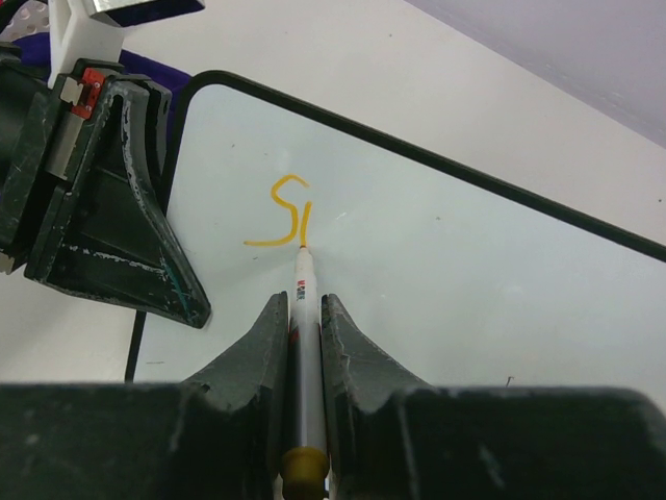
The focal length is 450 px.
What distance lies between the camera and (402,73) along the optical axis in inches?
19.34

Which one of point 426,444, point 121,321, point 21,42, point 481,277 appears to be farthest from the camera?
point 21,42

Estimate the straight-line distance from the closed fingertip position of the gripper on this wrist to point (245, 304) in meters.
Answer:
0.089

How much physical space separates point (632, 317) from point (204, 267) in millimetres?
203

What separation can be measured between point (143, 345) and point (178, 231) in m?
0.080

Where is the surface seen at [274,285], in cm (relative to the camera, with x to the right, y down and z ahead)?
(-3.0, 1.8, 22.3)

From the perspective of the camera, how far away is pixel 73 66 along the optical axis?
0.563 ft

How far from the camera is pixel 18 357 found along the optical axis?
0.289 m

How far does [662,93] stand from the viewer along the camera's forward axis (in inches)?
19.58

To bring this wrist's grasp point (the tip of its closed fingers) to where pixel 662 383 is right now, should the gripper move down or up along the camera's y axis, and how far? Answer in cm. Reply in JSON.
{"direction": "down", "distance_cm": 4.6}

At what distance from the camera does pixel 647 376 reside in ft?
0.721

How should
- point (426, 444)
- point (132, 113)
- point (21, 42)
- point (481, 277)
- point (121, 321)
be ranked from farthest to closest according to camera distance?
point (21, 42) > point (121, 321) > point (481, 277) > point (132, 113) > point (426, 444)

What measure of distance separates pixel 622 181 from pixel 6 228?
0.539 meters

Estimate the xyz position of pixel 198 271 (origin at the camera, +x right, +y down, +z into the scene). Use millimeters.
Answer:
(-69, 11, 226)

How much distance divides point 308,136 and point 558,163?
1.230ft

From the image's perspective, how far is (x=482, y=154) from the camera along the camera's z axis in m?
0.459

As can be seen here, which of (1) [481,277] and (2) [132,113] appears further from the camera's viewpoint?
(1) [481,277]

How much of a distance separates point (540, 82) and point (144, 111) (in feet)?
1.587

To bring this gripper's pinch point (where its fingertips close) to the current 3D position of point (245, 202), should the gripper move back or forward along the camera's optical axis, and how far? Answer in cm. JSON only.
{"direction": "forward", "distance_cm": 6.0}

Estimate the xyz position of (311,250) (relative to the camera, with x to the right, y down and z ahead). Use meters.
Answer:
(-0.010, 0.000, 0.213)

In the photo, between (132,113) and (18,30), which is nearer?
(132,113)

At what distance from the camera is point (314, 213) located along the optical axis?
8.13 inches

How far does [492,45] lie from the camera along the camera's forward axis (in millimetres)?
543

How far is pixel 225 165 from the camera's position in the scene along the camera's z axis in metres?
0.204

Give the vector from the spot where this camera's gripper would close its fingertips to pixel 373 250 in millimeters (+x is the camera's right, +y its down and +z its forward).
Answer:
(27, -17, 61)

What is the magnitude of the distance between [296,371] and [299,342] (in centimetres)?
1.5

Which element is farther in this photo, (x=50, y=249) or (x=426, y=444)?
(x=50, y=249)
